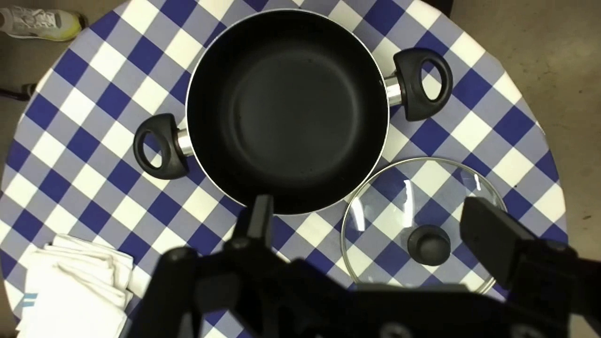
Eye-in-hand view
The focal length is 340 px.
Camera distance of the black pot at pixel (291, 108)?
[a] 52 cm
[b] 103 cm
[a] 52 cm
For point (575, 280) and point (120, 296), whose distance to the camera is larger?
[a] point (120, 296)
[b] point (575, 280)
[a] point (120, 296)
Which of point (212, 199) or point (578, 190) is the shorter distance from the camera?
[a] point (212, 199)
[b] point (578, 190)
[a] point (212, 199)
